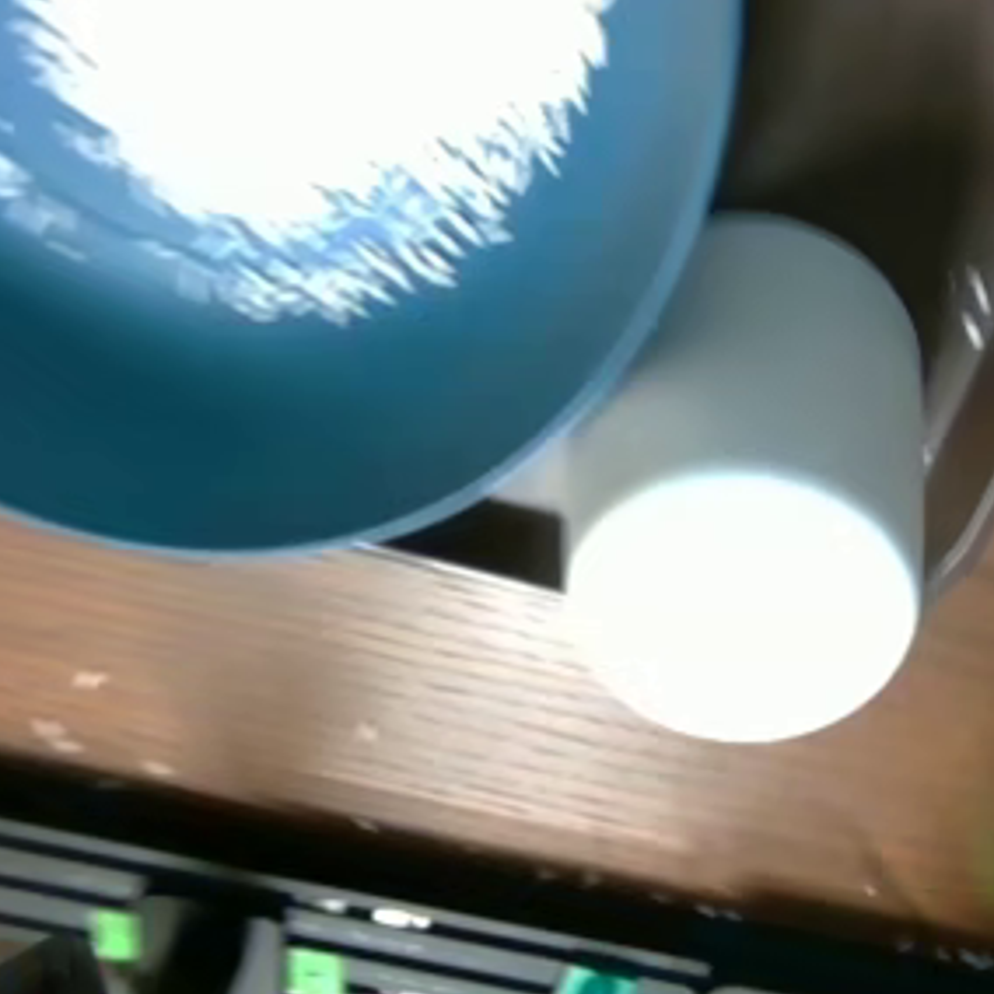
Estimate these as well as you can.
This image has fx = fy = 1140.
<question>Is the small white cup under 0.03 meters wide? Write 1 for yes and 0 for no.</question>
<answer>0</answer>
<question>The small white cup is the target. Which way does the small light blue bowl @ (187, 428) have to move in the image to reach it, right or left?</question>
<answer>right</answer>
